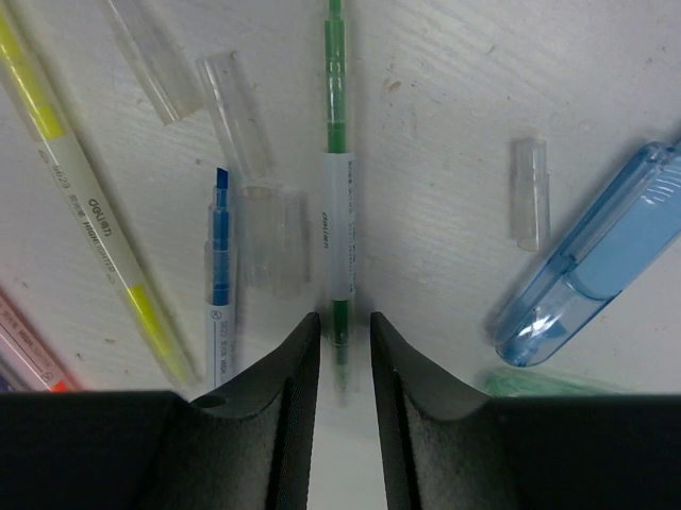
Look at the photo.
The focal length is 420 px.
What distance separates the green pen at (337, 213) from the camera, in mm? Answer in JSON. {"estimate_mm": 126}
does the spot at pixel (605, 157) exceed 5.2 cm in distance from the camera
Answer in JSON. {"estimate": true}
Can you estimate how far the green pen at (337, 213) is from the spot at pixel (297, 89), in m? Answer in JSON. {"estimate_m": 0.036}
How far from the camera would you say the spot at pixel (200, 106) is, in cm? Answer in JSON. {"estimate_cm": 11.4}
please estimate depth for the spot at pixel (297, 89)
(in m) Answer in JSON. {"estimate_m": 0.113}
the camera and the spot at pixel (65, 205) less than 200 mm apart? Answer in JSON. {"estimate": true}
